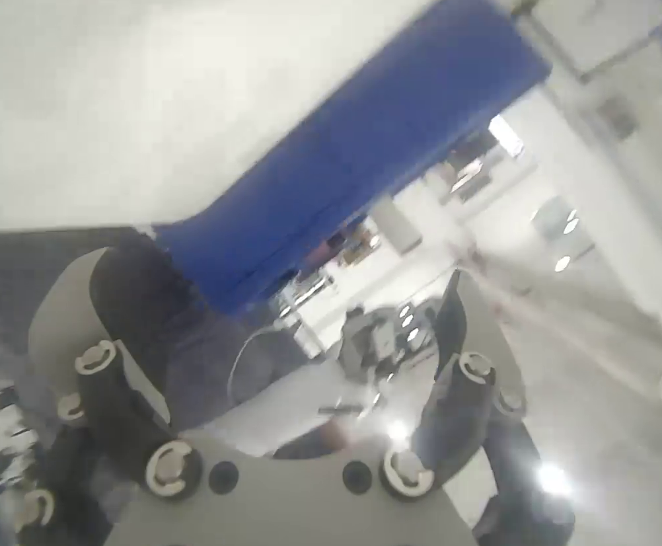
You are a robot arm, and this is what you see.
- depth of the spot at <380, 95>: 0.44 metres
- the spot at <551, 364> distance from viewpoint: 5.69 metres
- closer: the spot at <598, 311> or the spot at <358, 33>: the spot at <358, 33>
- the spot at <505, 164> vs the spot at <636, 346> closest: the spot at <636, 346>
